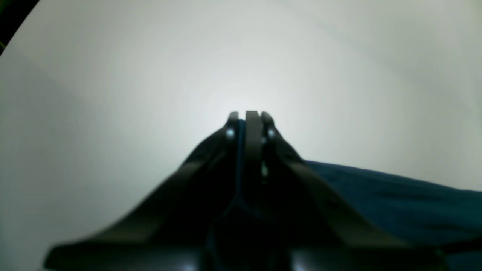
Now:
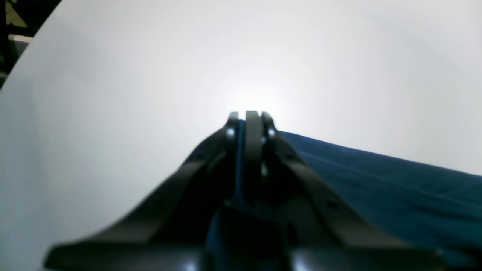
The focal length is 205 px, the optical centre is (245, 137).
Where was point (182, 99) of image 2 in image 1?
[138, 135]
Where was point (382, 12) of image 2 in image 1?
[350, 30]
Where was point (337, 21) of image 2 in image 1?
[304, 41]
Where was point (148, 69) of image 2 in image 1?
[101, 100]
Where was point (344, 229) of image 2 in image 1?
on the gripper
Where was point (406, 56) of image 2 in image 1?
[375, 77]
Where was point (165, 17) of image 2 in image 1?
[121, 40]
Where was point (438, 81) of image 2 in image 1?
[409, 103]
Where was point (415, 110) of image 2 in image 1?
[387, 136]
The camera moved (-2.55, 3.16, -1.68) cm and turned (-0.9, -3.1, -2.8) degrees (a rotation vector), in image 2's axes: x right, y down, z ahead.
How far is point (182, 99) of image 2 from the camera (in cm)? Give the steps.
Same point in image 1: (138, 135)
Lens distortion: small
With the camera's turn undone = (138, 135) rotated by (0.9, 3.1, 2.8) degrees = (152, 127)
Parallax in x = 152 − 182 = -30 px
Pixels from centre = 152 − 245 = -93 px
Depth = (focal length × move right − pixels from centre × move ahead) / parallax = (205 × (-2.55) − (-93) × (-1.68)) / (-30) = (-522.75 − 156.24) / (-30) = -678.99 / (-30) = 22.6 cm
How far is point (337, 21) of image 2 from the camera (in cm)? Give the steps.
Same point in image 1: (304, 41)
Lens distortion: small
With the camera's turn undone = (304, 41) rotated by (0.9, 3.1, 2.8) degrees = (322, 39)
Parallax in y = 39 − 21 = 18 px
Pixels from centre = 39 − 137 = -98 px
Depth = (focal length × move down − pixels from centre × move ahead) / parallax = (205 × 3.16 − (-98) × (-1.68)) / 18 = (647.8 − 164.64) / 18 = 483.16 / 18 = 26.8 cm
